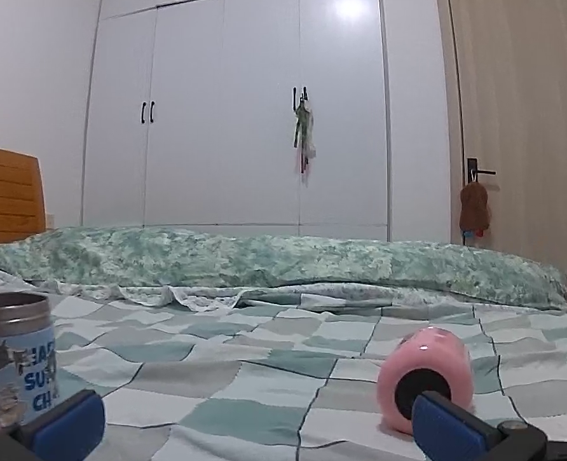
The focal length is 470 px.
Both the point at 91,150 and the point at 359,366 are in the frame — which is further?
the point at 91,150

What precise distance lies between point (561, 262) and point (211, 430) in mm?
2278

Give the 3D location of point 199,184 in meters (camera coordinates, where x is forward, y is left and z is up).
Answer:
(2.520, 0.450, 0.253)

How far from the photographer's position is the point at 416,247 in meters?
1.19

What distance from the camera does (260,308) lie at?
1.03 meters

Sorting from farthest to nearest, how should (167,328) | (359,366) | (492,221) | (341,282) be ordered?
1. (492,221)
2. (341,282)
3. (167,328)
4. (359,366)

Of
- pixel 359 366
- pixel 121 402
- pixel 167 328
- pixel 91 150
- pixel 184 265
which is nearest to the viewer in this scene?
pixel 121 402

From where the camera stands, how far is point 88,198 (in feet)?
8.81

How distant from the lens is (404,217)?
89.83 inches

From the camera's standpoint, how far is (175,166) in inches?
100.77

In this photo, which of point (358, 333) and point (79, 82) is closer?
point (358, 333)

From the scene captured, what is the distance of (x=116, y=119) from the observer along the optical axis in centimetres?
266.9

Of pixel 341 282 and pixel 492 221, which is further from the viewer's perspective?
pixel 492 221

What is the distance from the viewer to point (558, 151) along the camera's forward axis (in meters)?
2.13

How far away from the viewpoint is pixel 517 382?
0.46m

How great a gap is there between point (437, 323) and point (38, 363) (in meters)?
0.81

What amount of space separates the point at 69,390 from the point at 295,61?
7.519 ft

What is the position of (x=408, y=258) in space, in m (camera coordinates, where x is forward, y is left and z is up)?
(1.112, -0.301, -0.064)

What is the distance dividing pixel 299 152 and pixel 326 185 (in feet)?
0.72

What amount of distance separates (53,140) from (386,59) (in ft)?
6.13

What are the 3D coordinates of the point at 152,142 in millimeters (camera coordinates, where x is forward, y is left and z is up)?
(2599, 736, 510)

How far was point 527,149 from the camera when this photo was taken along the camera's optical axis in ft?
7.12

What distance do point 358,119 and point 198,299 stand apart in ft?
5.16
